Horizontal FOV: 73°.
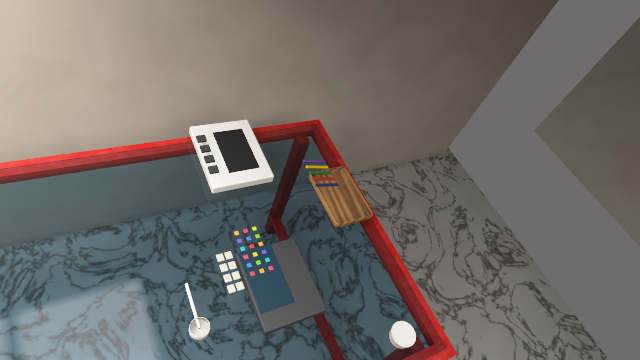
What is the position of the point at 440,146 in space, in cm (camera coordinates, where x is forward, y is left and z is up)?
(378.2, -106.1, 29.5)

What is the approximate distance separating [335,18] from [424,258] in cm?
185.0

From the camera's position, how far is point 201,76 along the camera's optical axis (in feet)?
6.677

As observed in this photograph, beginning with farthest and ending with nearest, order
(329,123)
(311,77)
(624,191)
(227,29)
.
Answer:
(624,191), (329,123), (311,77), (227,29)

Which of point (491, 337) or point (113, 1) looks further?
point (491, 337)

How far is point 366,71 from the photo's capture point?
2529 mm

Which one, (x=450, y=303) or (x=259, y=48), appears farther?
(x=450, y=303)

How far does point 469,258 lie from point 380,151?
3.474 feet

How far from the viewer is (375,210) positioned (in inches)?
129.82

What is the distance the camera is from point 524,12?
2736 mm

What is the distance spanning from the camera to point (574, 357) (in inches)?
117.21

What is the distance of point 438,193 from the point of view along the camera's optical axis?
11.815 feet

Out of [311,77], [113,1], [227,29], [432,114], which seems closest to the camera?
[113,1]

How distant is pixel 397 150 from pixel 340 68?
125.9 centimetres

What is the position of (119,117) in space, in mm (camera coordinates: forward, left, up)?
(2020, 943, 294)

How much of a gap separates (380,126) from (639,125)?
2.413 meters

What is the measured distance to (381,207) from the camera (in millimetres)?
3333

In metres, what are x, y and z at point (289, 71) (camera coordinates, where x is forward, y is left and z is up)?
(2.258, 0.160, 0.570)

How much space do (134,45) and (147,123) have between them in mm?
462

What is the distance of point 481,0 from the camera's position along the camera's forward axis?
8.088 ft

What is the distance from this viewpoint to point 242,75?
2140mm

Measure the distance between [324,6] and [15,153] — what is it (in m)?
1.556

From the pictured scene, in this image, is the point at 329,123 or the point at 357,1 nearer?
the point at 357,1
